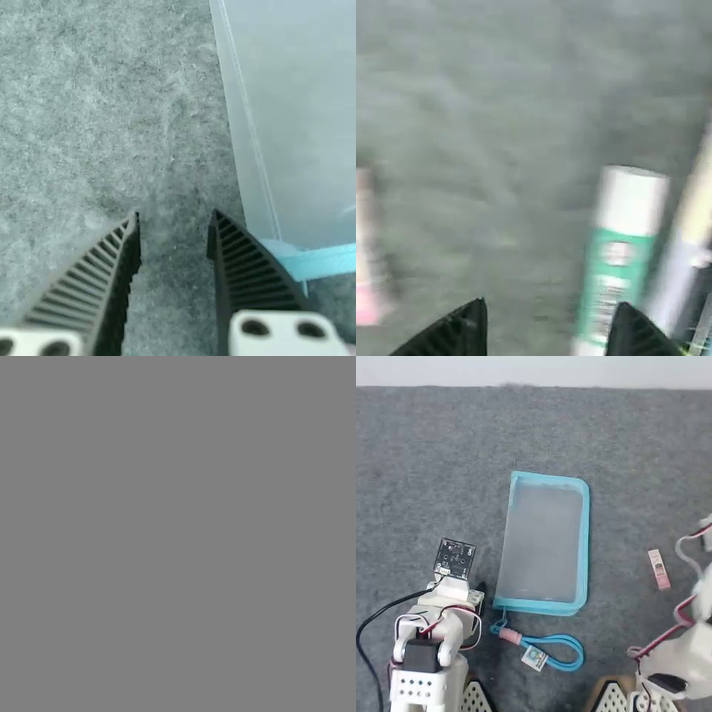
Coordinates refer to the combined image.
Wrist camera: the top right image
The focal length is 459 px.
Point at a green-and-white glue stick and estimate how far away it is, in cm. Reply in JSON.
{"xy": [619, 263], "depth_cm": 17.9}
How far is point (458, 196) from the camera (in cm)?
18.1
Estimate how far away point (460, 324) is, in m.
0.121
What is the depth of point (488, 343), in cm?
20.4
